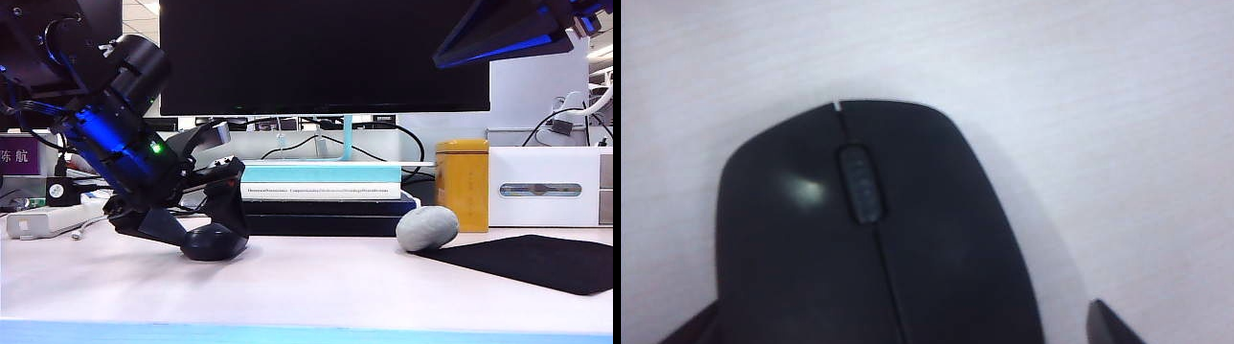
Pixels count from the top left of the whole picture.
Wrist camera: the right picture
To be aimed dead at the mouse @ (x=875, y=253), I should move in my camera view up.
